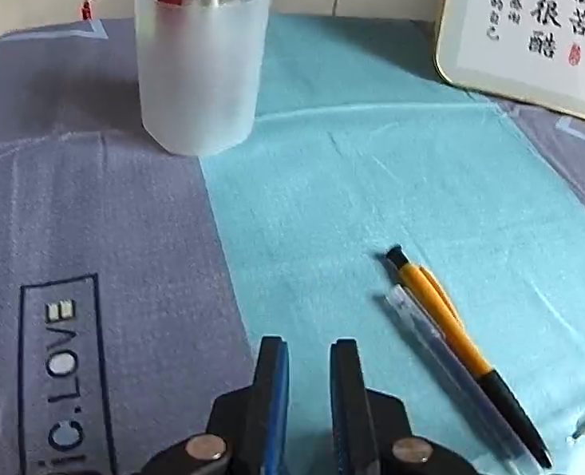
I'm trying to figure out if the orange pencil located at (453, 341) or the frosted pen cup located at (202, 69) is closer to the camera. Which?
I'd say the orange pencil.

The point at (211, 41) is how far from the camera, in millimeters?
About 232 millimeters from the camera.

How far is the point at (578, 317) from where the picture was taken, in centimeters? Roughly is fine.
That's 23 centimeters.

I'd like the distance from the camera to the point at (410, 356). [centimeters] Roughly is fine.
21 centimeters or so.

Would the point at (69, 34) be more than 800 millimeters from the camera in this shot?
no

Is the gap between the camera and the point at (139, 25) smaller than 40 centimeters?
yes

